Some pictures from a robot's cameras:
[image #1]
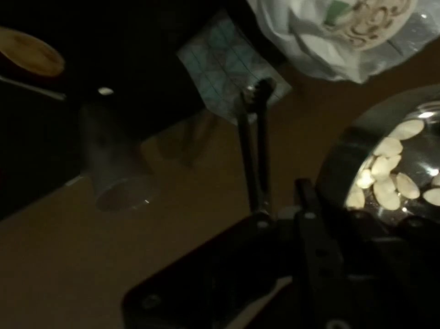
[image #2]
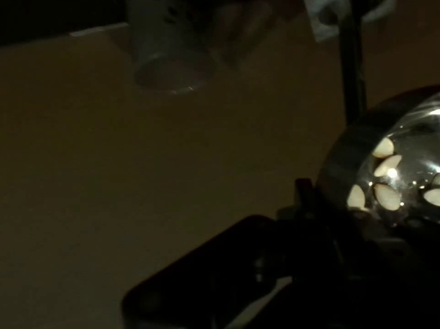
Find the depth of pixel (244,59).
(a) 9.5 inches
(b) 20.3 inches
(b)
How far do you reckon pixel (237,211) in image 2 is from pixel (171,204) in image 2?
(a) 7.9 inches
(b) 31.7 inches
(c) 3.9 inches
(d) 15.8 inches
(c)
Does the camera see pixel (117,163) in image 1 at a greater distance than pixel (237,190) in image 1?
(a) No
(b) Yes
(a)
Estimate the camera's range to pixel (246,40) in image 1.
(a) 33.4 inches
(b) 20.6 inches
(b)
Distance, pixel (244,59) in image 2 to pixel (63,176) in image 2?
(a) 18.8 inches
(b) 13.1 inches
(b)
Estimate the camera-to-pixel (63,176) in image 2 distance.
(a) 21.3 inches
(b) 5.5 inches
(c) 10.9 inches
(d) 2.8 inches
(a)
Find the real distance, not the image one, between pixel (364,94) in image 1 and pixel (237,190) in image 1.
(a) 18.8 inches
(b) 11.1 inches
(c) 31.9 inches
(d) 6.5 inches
(b)
